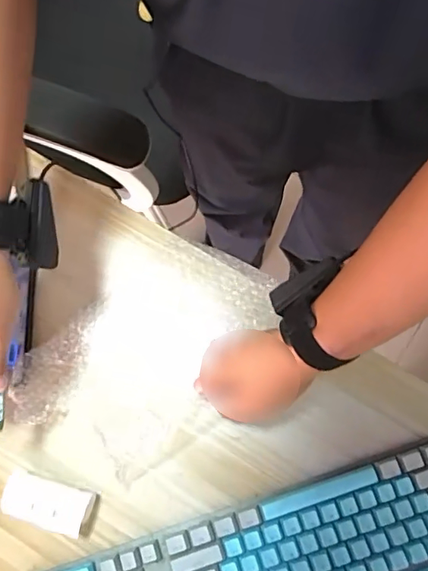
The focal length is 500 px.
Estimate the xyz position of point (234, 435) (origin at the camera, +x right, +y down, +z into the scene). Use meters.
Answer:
(0.021, 0.152, 0.497)

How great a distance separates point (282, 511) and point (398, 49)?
0.381m

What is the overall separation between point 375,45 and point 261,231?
0.646 m

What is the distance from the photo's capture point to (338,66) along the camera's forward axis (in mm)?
369

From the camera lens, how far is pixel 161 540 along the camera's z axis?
0.452 metres

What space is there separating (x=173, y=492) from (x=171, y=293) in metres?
0.203

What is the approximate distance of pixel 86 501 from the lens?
455mm

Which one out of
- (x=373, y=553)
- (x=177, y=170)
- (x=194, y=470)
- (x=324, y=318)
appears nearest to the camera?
(x=324, y=318)

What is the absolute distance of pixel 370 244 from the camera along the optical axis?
0.370 m

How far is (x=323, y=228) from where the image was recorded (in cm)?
94.1

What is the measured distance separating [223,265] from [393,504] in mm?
292

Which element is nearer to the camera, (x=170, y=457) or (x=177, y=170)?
(x=170, y=457)

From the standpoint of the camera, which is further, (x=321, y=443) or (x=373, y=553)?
(x=321, y=443)

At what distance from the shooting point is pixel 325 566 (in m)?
0.429

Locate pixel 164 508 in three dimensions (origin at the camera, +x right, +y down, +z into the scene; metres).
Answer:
(-0.049, 0.220, 0.476)

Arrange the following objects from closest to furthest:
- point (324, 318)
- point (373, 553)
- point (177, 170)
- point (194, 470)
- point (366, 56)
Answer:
point (366, 56), point (324, 318), point (373, 553), point (194, 470), point (177, 170)

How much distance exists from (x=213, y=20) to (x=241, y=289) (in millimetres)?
245

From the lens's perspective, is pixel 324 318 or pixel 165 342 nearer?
pixel 324 318

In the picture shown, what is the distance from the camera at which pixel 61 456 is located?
0.495m

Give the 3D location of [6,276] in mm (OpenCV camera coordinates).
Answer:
(-156, -6, 386)

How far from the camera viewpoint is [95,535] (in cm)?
46.9

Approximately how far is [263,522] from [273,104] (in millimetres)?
404

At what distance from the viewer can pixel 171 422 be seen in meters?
0.476
